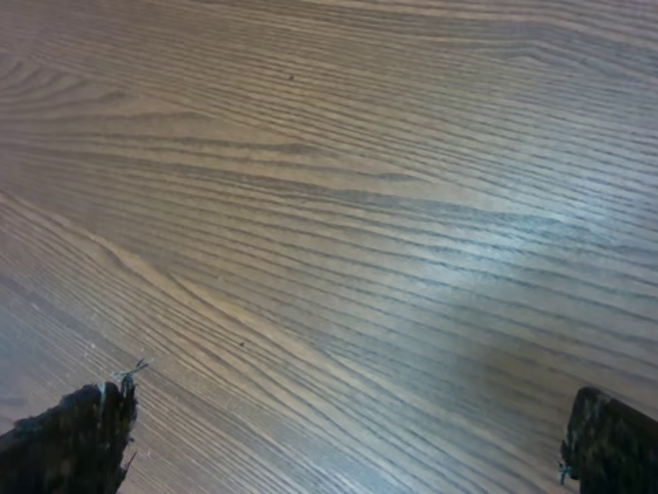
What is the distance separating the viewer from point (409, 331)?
26.0cm

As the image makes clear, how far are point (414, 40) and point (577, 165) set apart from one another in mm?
122

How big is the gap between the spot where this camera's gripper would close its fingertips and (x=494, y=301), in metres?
0.169

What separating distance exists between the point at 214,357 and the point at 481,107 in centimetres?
24.1

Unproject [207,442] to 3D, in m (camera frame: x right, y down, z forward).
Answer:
(-0.085, 0.138, 0.319)

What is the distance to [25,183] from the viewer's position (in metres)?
0.423

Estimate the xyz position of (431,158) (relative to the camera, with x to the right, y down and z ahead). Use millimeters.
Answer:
(61, -52, 260)

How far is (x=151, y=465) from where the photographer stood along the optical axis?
1.116ft

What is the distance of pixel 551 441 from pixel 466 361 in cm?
5.7

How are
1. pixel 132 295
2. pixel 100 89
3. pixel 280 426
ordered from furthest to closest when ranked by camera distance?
pixel 100 89 > pixel 132 295 > pixel 280 426

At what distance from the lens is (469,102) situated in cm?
25.2

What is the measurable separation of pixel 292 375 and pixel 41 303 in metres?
0.256

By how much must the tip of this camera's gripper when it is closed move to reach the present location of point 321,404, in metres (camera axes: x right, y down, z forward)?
(-0.010, 0.065, 0.187)

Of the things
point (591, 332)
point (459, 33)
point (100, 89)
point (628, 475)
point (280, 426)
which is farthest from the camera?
point (100, 89)

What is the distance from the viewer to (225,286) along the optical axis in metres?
0.319

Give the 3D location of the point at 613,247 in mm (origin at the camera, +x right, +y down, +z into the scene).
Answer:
(145, 0, 216)

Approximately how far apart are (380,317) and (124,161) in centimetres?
24.8

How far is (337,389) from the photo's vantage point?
0.278 m

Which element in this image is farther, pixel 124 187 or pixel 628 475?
pixel 124 187

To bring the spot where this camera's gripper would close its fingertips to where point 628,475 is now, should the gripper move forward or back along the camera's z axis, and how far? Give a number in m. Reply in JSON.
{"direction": "back", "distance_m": 0.020}

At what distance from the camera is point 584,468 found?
8.7 cm

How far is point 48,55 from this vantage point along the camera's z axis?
419 millimetres

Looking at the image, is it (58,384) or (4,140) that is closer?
(58,384)

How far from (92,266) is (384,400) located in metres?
0.266

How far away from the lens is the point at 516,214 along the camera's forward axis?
0.238 meters

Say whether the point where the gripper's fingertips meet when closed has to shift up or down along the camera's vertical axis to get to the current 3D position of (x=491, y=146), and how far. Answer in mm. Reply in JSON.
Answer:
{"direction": "up", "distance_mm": 91}

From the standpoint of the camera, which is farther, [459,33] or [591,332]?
[459,33]
